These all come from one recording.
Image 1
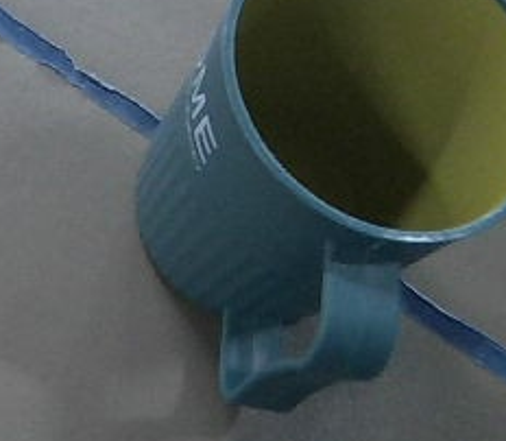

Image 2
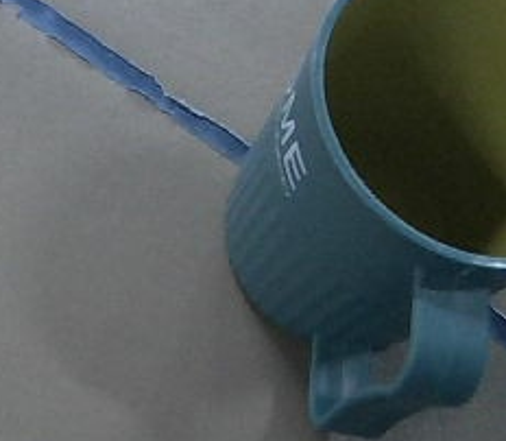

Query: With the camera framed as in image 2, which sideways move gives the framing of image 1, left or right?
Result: right
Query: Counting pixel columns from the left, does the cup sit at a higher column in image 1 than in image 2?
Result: no
